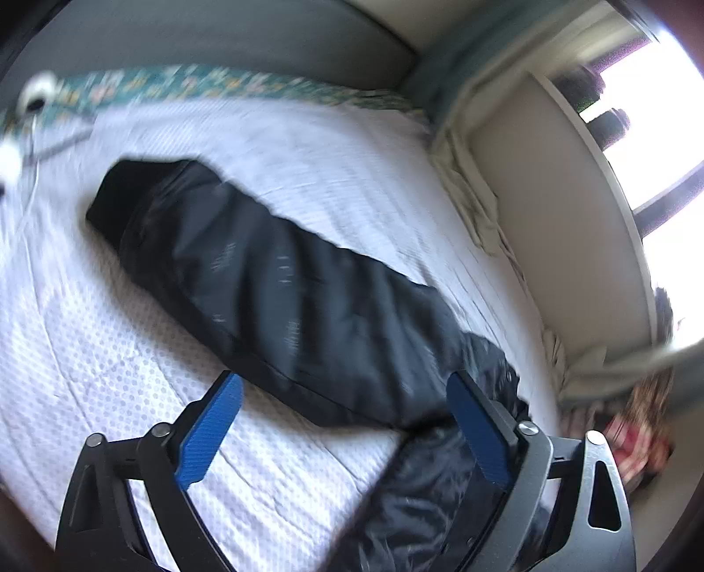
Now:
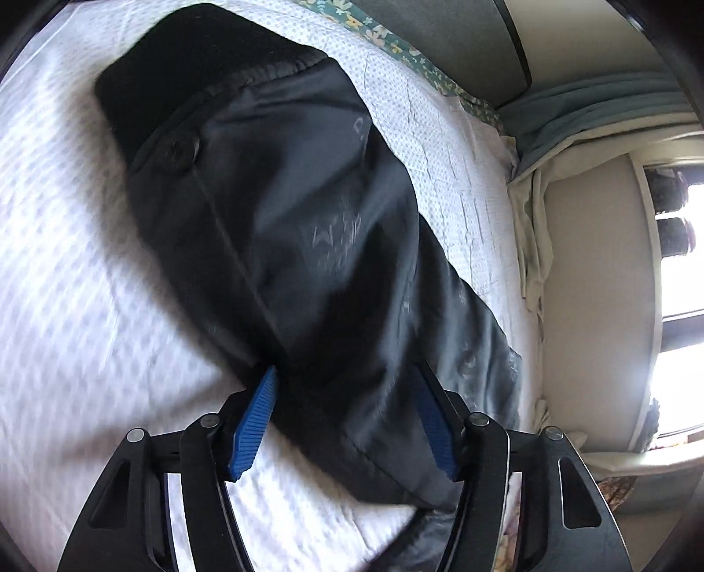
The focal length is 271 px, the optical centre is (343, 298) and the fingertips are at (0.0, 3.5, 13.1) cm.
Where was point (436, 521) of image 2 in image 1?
[419, 448]
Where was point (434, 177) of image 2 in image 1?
[327, 183]
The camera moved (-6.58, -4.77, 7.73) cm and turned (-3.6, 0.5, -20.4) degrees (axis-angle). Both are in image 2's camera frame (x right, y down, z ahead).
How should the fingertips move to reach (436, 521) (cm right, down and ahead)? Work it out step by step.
In image 1: (419, 448)
Lens distortion: too large to triangulate
Depth ≈ 18.6 cm
Right of the camera ≈ 9.1 cm
Down from the camera ≈ 21.8 cm
From the fingertips = (right, down, depth) - fingertips = (9.1, 21.8, 18.6) - (0.0, 3.5, 13.1) = (9.1, 18.3, 5.5) cm
If I closed now, would that point be between the fingertips? no
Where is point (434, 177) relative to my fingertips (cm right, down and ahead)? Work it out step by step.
In image 1: (327, 183)
Lens distortion: too large to triangulate
Depth ≈ 26.6 cm
Right of the camera ≈ 10.0 cm
Down from the camera ≈ -13.3 cm
From the fingertips = (right, down, depth) - fingertips = (10.0, -13.3, 26.6) - (0.0, 3.5, 13.1) = (10.0, -16.8, 13.5) cm
If I closed now, would that point be between the fingertips? no
